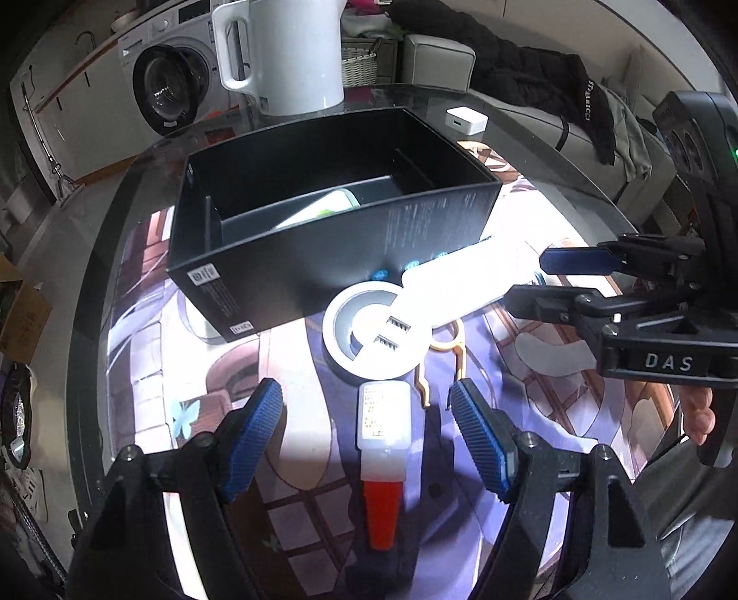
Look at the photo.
distance from the red cap @ (383, 511) to the white power bank @ (466, 280) is roughly 5.3 inches
Measured from the camera, the red cap is 4.1 inches away.
From the image, the width of the round silver USB socket is estimated at 2.3 inches.
Weighing the black box against the white power bank for camera distance, the nearer is the black box.
The depth of the small white charger cube is 12.2 inches.
